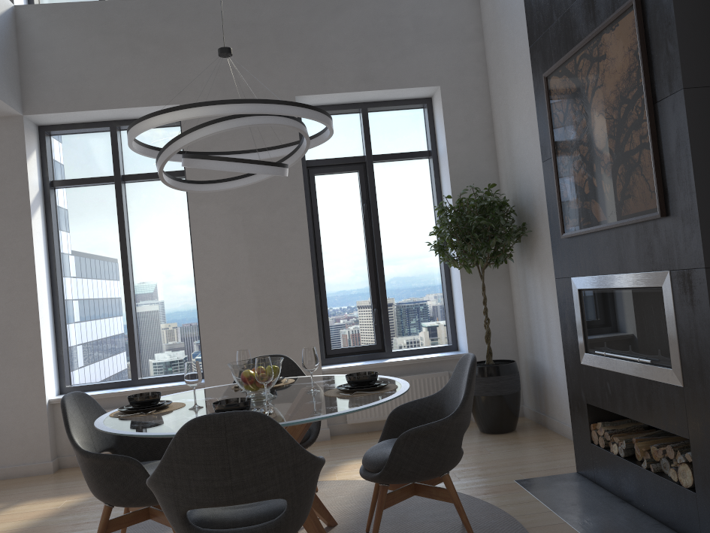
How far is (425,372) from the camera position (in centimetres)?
599

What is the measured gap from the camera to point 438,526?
3.42 m

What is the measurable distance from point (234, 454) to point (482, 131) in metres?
4.47

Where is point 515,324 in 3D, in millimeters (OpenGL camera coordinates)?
(1426, -513, -5930)

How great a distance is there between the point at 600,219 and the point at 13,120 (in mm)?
4758

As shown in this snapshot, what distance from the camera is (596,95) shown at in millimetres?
3401

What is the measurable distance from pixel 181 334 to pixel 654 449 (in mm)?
4180

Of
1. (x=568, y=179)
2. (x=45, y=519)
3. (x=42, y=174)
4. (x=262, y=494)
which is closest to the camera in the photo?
(x=262, y=494)

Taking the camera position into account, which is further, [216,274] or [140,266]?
[140,266]

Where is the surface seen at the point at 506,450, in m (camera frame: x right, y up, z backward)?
(1.09, -1.32, -4.81)

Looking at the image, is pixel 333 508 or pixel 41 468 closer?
pixel 333 508

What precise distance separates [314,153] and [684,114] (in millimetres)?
3985

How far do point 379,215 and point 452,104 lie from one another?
1.21m

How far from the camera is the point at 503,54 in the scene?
5.58 metres

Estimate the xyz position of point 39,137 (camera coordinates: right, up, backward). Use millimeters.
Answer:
(-2820, 1148, -5918)

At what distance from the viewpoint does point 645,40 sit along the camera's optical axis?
2952 millimetres

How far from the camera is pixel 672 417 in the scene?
303cm

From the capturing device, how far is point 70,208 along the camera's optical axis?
6.04m

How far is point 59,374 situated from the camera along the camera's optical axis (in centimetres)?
585

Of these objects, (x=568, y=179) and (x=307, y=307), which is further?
(x=307, y=307)

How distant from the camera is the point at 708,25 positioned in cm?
275

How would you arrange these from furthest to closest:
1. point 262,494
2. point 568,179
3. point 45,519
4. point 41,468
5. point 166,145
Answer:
point 41,468
point 45,519
point 568,179
point 166,145
point 262,494

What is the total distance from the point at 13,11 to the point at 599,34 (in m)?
4.79
